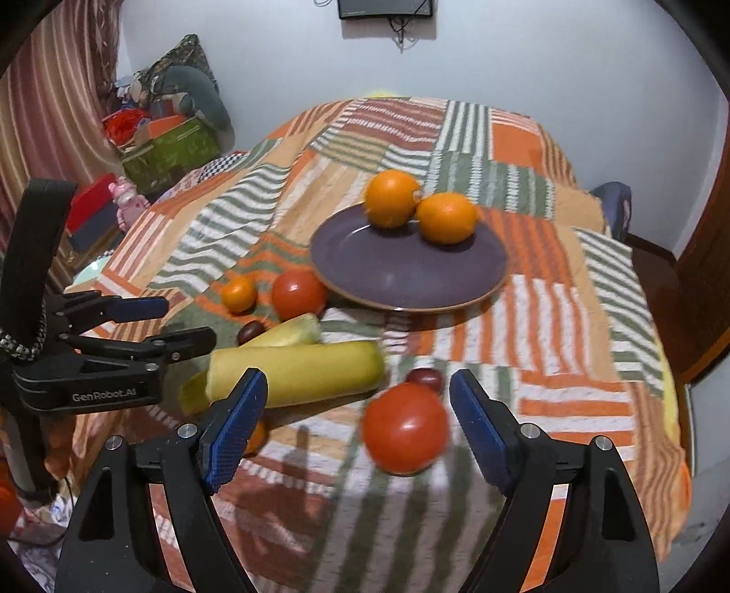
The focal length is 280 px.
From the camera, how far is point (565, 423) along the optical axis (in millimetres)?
143

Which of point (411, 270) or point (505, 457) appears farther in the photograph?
point (411, 270)

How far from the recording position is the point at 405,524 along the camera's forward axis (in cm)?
11.5

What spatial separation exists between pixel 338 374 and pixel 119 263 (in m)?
0.37

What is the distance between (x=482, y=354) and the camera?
0.636ft

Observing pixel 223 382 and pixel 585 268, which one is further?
pixel 585 268

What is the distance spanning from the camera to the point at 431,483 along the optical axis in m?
0.13

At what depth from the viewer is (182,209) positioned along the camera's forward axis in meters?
0.34

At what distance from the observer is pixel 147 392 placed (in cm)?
10.2

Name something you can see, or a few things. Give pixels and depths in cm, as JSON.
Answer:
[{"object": "purple plate", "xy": [402, 278], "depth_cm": 24.6}, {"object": "red tomato", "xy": [405, 434], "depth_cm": 12.4}, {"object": "bed", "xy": [539, 292], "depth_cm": 22.5}, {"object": "small orange", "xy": [238, 293], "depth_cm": 23.6}]

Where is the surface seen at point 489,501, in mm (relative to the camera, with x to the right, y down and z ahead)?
(77, 116, 120)

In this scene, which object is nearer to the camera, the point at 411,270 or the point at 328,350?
the point at 328,350

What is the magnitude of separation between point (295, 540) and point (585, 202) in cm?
58.6

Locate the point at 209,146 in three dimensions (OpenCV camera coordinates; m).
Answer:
(-0.844, -0.895, 1.281)

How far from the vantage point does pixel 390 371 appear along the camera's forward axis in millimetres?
190

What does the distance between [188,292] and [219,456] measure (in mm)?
234

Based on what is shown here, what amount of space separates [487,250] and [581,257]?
13.6cm

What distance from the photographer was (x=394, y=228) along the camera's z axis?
0.30 meters
